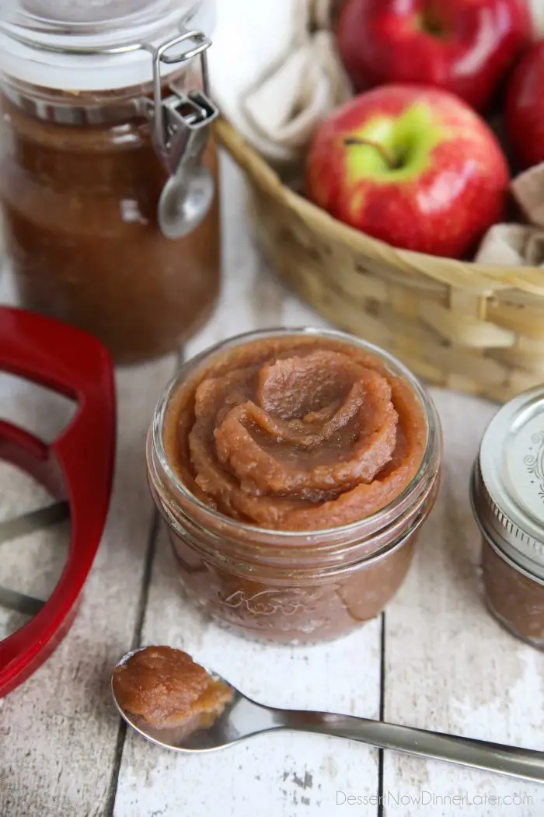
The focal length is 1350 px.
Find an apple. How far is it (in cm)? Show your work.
Pixel: (410, 170)
Edges: (312, 141), (505, 199)
Apparent span = sqrt((505 - 312)^2 + (199 - 141)^2) = 202 px
True span: about 6.5 cm
Depth = focal length * true span / apparent span = 1350 * 6.5 / 202 = 43.4 cm
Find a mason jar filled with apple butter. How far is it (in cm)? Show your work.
Pixel: (294, 480)
Edges: (282, 642), (308, 329)
Apparent span = sqrt((308 - 282)^2 + (642 - 329)^2) = 314 px
True span: about 8.5 cm
Depth = focal length * true span / apparent span = 1350 * 8.5 / 314 = 36.5 cm
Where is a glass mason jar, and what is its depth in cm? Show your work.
Pixel: (289, 560)
Edges: (155, 498), (409, 562)
Apparent span = sqrt((409 - 155)^2 + (562 - 498)^2) = 262 px
True span: about 7.1 cm
Depth = focal length * true span / apparent span = 1350 * 7.1 / 262 = 36.6 cm
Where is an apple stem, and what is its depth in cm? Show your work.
Pixel: (377, 147)
Edges: (349, 137), (398, 162)
Apparent span = sqrt((398 - 349)^2 + (162 - 137)^2) = 55 px
True span: about 1.8 cm
Depth = focal length * true span / apparent span = 1350 * 1.8 / 55 = 44.2 cm
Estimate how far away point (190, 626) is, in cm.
39.0
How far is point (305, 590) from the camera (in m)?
0.361
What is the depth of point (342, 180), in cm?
43.5
